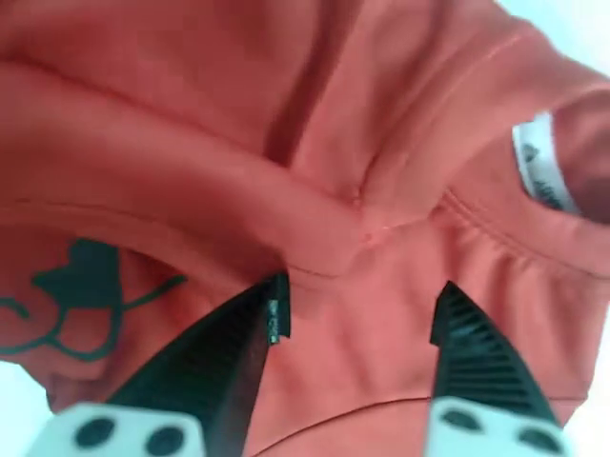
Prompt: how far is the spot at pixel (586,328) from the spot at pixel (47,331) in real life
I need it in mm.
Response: About 172 millimetres, straight-line.

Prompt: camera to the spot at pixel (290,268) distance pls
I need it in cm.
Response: The depth is 13.0 centimetres.

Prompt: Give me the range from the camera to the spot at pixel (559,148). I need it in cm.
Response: It's 12.6 centimetres away.

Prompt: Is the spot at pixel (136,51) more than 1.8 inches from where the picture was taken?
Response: Yes

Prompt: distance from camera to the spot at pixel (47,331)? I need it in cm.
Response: It's roughly 13.3 centimetres from the lens.

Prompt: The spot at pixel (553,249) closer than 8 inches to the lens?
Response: Yes

